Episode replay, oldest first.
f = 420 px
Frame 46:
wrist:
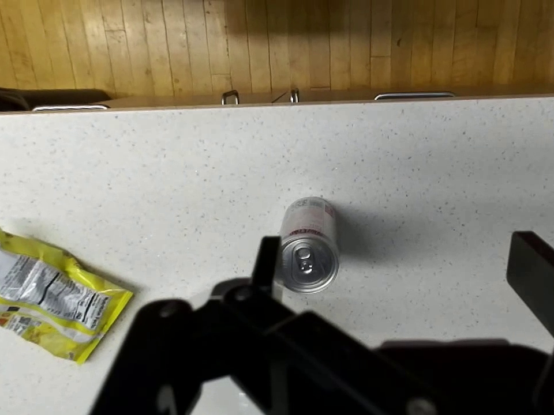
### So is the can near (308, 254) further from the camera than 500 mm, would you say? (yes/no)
no

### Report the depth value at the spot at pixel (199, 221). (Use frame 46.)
464 mm

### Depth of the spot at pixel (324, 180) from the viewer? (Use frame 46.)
436 mm

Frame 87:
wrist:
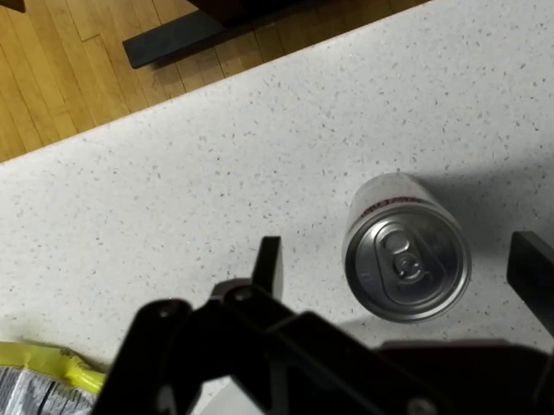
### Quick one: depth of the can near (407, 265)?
182 mm

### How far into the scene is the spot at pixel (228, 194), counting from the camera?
299 mm

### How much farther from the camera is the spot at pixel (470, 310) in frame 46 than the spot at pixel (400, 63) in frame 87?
204 mm

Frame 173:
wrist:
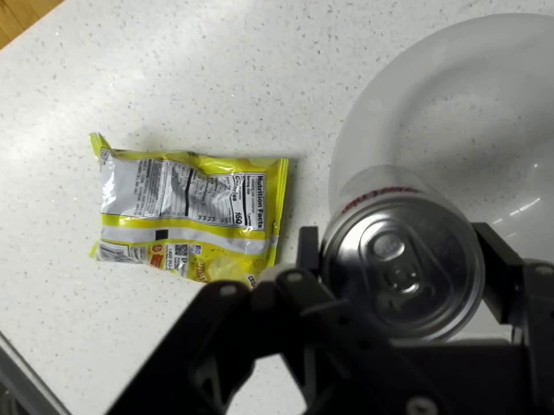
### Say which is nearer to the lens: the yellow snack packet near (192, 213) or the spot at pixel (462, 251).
the spot at pixel (462, 251)

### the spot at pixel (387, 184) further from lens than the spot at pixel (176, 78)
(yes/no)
no

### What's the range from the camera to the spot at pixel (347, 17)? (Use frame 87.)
1099 mm

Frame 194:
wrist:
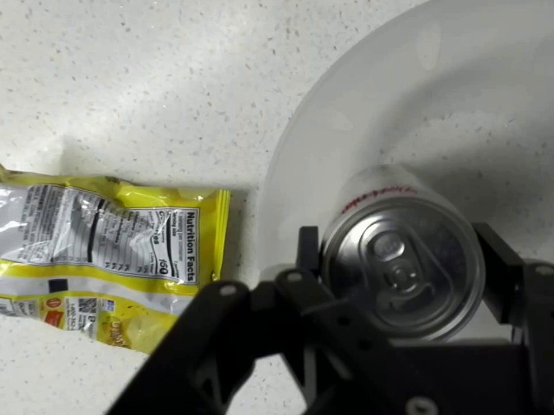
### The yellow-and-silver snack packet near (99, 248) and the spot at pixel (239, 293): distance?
157 mm

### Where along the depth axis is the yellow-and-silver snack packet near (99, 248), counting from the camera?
246 mm

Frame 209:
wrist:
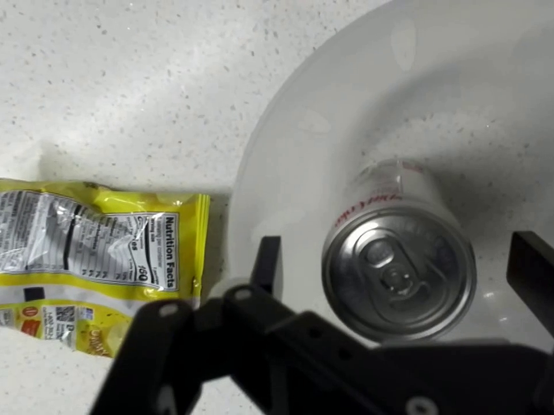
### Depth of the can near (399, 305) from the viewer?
156 mm

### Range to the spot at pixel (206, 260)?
267 mm

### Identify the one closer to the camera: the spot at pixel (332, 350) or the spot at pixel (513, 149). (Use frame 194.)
the spot at pixel (332, 350)

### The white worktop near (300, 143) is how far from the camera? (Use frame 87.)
284 mm

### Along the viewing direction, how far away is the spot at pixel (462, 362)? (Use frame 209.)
89 mm

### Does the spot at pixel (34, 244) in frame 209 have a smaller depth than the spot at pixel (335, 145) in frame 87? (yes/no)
yes

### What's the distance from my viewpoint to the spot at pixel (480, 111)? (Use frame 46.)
398 mm

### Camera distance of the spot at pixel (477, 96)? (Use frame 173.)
308 mm

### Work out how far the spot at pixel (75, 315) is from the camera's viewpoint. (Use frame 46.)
477 mm

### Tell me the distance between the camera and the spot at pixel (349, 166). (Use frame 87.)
281 mm

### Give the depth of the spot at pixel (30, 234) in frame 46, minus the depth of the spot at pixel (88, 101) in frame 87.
-807 mm

